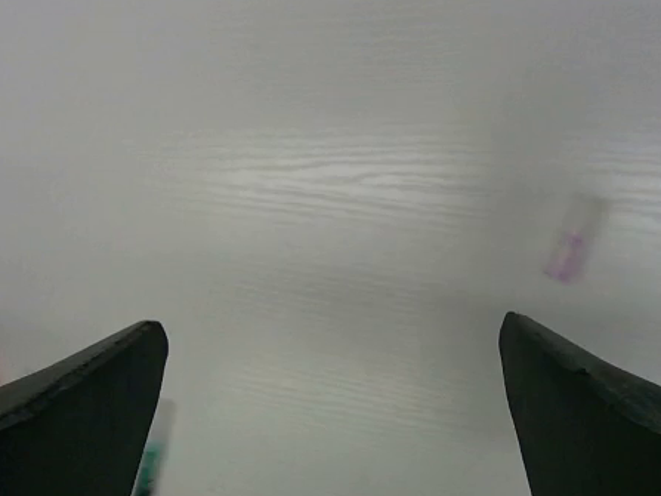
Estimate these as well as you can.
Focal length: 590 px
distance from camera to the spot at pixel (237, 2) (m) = 0.311
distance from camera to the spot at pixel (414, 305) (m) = 0.279
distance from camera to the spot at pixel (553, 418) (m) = 0.109
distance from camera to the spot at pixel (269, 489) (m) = 0.319
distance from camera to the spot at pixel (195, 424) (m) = 0.337
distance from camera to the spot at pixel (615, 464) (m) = 0.084
